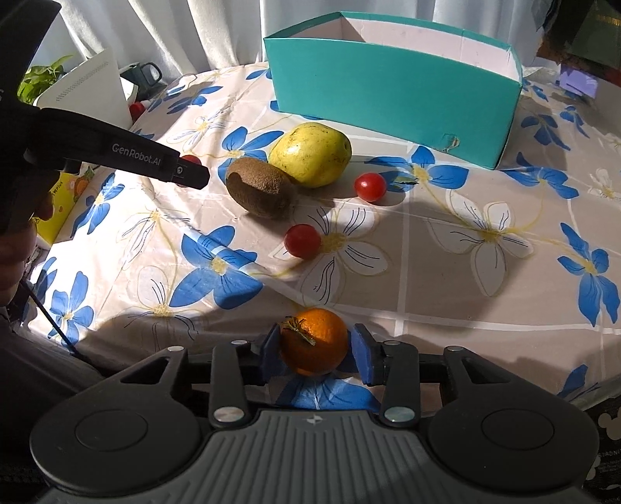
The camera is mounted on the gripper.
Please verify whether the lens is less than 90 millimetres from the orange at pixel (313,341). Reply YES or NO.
NO.
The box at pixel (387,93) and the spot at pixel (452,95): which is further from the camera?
Farther: the box at pixel (387,93)
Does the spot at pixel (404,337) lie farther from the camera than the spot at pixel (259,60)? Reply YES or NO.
NO.
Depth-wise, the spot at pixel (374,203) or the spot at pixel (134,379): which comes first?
Looks like the spot at pixel (134,379).
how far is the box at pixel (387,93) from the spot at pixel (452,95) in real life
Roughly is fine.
Looks like 69 millimetres.
